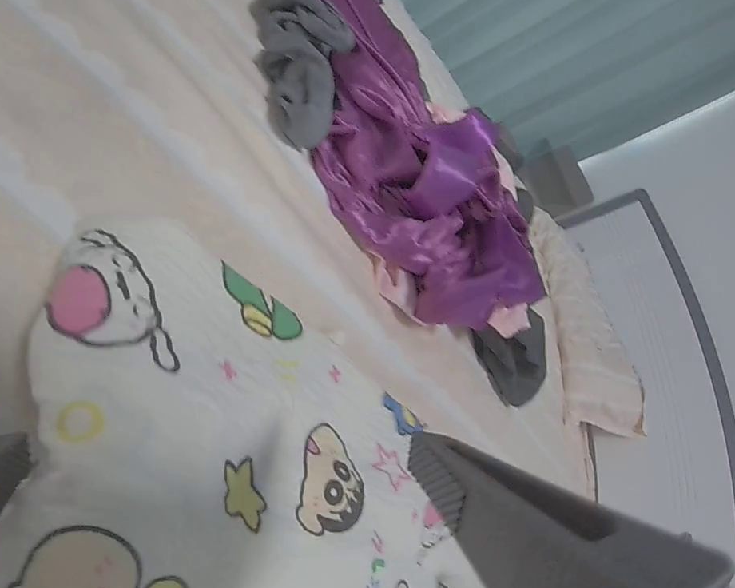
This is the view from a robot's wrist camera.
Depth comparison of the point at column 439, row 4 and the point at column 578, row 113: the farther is the point at column 578, row 113.
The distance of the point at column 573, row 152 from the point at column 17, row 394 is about 216 cm.
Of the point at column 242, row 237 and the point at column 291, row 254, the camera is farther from the point at column 291, row 254.
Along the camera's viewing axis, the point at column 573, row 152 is 185 cm out.
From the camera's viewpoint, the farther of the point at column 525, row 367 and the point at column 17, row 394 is the point at column 525, row 367.
